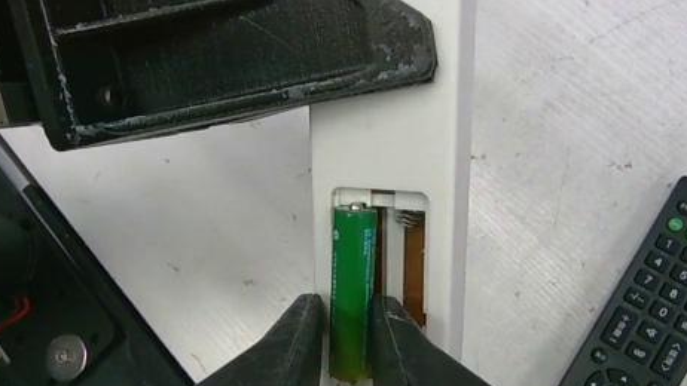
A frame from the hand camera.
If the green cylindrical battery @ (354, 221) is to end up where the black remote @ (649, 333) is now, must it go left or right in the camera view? Right
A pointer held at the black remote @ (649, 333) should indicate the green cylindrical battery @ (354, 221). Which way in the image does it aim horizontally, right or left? Left
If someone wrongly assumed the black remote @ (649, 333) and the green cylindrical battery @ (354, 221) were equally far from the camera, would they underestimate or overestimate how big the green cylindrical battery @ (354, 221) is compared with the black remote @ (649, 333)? Overestimate
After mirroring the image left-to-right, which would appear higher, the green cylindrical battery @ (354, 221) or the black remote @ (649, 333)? The green cylindrical battery
